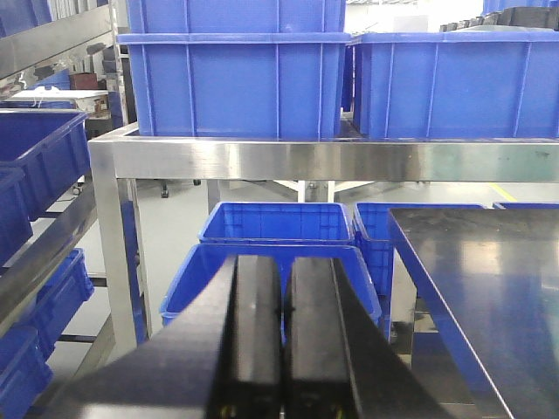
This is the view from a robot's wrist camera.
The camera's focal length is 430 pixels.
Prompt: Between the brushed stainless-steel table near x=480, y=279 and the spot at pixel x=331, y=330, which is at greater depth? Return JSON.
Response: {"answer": "brushed stainless-steel table near x=480, y=279"}

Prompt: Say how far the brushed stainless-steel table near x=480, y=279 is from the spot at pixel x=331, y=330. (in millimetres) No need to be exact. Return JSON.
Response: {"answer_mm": 432}

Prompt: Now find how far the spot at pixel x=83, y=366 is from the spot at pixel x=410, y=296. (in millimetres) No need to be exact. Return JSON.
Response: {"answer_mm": 971}

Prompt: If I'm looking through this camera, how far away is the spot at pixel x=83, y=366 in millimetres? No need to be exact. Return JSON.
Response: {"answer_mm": 1196}

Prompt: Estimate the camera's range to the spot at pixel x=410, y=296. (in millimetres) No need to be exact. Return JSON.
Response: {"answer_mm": 629}

